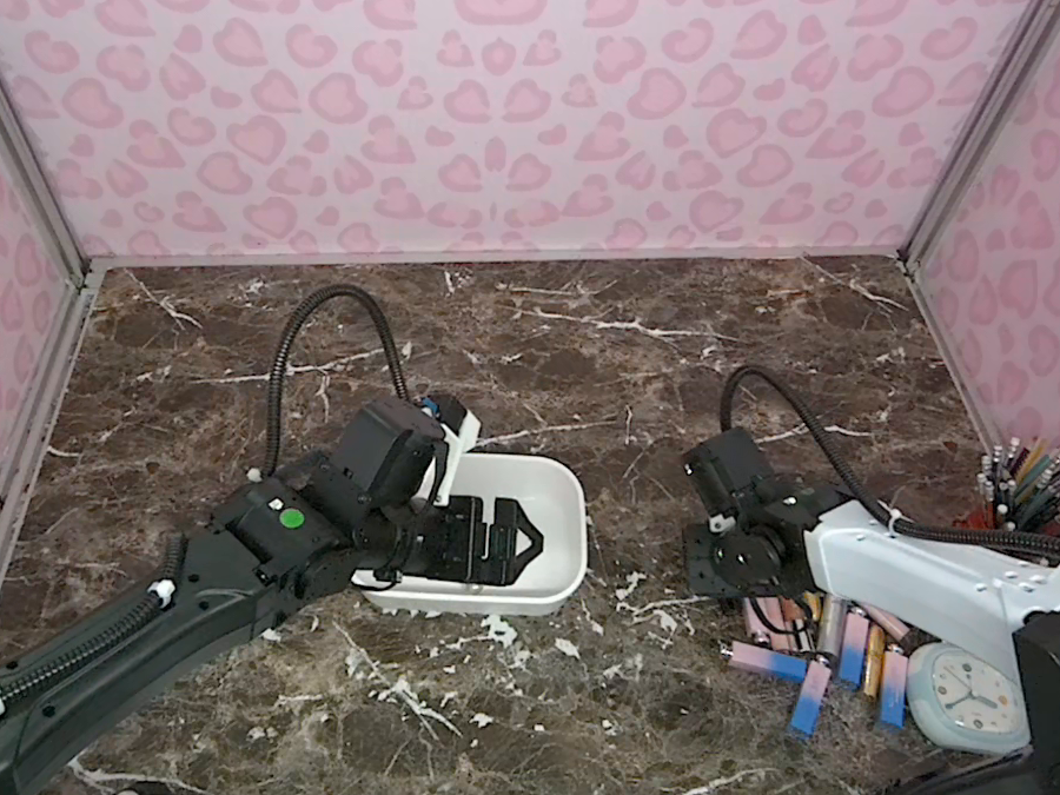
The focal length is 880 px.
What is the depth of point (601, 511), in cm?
98.9
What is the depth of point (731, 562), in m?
0.765
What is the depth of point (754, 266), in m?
1.240
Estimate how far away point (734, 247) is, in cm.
127.2
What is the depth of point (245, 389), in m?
1.107
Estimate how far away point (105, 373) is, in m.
1.123
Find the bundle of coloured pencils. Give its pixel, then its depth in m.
(1033, 466), 0.855 m
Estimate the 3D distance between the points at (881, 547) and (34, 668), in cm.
52.4
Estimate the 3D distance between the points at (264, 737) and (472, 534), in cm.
34.3
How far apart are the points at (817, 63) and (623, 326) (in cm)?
39.4
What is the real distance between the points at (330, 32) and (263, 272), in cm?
36.6
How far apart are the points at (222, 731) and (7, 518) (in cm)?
37.7
